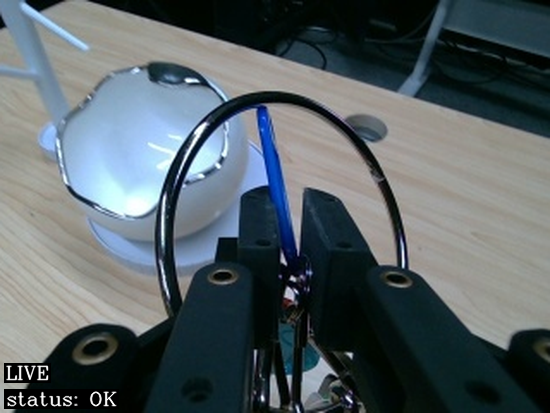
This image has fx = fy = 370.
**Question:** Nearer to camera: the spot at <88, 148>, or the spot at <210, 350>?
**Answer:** spot at <210, 350>

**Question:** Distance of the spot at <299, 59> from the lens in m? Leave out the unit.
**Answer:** 1.789

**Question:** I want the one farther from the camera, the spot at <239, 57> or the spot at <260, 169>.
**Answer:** spot at <239, 57>

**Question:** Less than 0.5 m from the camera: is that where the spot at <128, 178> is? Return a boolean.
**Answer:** True

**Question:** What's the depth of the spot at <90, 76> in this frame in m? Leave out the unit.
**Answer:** 0.460

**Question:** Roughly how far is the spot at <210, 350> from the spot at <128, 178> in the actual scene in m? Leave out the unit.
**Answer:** 0.207

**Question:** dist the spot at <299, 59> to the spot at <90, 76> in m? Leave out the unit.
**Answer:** 1.476

